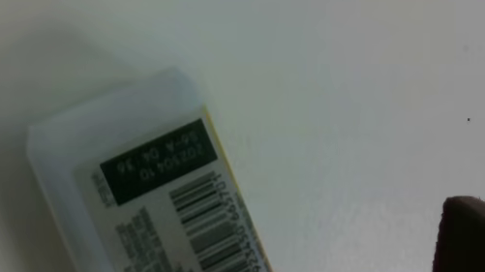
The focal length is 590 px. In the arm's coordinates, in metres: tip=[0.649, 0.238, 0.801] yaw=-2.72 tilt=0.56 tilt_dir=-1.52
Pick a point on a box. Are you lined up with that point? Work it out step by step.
Box: at (165, 245)
Where the gripper would land: (188, 244)
Error right in the picture ≈ -0.005 m
Error up in the picture ≈ 0.001 m
Picture right, in the arm's axes = (cos(yaw), sin(yaw)) = (cos(-2.72), sin(-2.72)) = (-0.912, -0.409)
Picture up, in the arm's axes = (-sin(yaw), cos(yaw)) = (0.409, -0.912)
Move = error right × picture right + error up × picture up = -0.005 × (-0.912, -0.409) + 0.001 × (0.409, -0.912) = (0.005, 0.001) m
Target = tip + move = (0.649, 0.238) + (0.005, 0.001) = (0.654, 0.239) m
Length of the move = √(0.005² + 0.001²) = 0.005 m
Lined up (within 0.02 m)? 0.005 < 0.02, so yes
